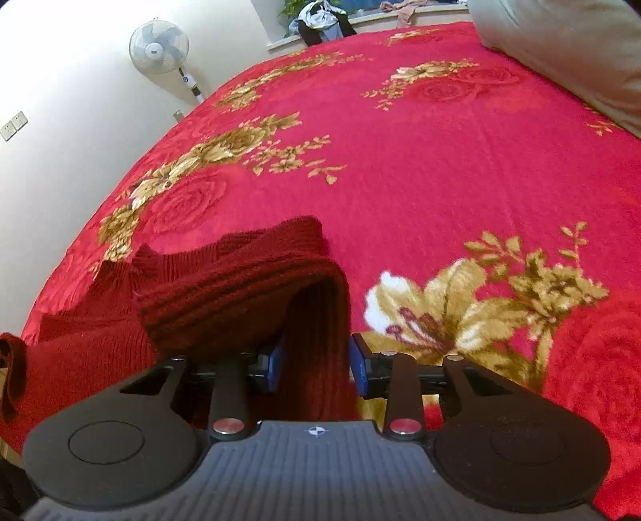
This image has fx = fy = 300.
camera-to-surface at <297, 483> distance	1.7 inches
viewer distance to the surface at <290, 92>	26.3 inches
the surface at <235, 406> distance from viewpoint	2.5 inches
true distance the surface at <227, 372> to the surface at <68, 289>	24.0 inches
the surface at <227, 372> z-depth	3.2 inches
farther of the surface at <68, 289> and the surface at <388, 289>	the surface at <68, 289>
